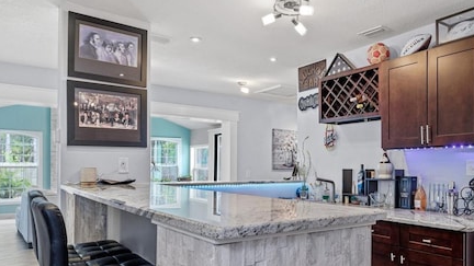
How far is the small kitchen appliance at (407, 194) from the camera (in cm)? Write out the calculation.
Edges: (406, 176), (406, 209)
Real span ≈ 30.1 cm
Apparent span = 209 − 176 = 33 px
Focal length ≈ 370 px
Distance = focal length × real span ÷ apparent span = 370 × 30.1 ÷ 33 = 337.5 cm
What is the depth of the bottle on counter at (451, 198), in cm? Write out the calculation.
Edges: (451, 181), (451, 214)
Real span ≈ 26.6 cm
Apparent span = 214 − 181 = 33 px
Distance = focal length × real span ÷ apparent span = 370 × 26.6 ÷ 33 = 298.2 cm
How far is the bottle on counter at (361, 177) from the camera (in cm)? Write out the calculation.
Edges: (361, 163), (361, 195)
Real span ≈ 31.6 cm
Apparent span = 195 − 163 = 32 px
Distance = focal length × real span ÷ apparent span = 370 × 31.6 ÷ 32 = 365.4 cm
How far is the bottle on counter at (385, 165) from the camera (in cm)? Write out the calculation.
Edges: (384, 151), (384, 179)
Real span ≈ 25.7 cm
Apparent span = 179 − 151 = 28 px
Distance = focal length × real span ÷ apparent span = 370 × 25.7 ÷ 28 = 339.6 cm
